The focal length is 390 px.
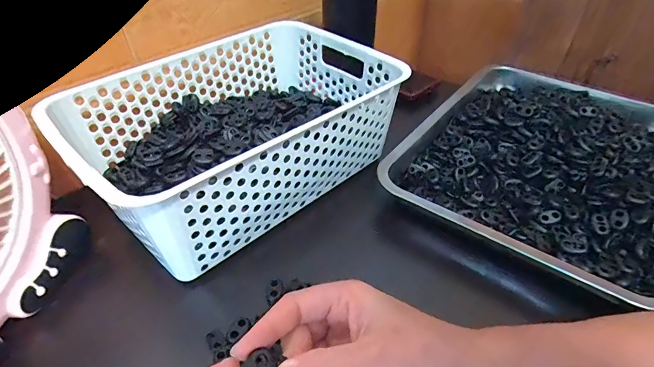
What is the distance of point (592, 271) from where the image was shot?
318mm

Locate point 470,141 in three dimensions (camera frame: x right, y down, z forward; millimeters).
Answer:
(170, -50, 462)

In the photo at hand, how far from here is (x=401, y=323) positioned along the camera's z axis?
21.4cm

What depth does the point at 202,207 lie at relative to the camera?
300mm

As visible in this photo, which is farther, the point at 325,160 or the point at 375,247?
the point at 375,247

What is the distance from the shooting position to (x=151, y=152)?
1.381 ft

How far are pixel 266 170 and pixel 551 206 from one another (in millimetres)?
284

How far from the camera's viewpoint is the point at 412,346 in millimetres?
203

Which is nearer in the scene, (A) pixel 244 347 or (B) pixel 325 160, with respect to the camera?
(A) pixel 244 347

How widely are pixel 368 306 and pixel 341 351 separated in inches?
1.22

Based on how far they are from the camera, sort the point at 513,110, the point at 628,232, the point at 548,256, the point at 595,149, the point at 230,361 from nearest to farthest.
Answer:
the point at 230,361 < the point at 548,256 < the point at 628,232 < the point at 595,149 < the point at 513,110

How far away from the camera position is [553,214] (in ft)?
1.257

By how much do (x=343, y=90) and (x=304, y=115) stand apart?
0.254 feet

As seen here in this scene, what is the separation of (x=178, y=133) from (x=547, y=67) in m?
0.969

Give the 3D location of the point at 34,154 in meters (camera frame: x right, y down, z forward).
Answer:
(-0.250, -0.025, 0.333)

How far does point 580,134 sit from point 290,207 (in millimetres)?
339

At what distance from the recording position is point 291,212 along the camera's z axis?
0.393 m

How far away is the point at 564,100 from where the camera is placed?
20.31 inches

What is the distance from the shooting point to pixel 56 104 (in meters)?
0.385

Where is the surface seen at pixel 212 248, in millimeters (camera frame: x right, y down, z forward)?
(-98, 56, 335)

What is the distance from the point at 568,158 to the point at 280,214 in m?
0.312

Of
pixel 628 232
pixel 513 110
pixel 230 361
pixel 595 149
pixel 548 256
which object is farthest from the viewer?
pixel 513 110
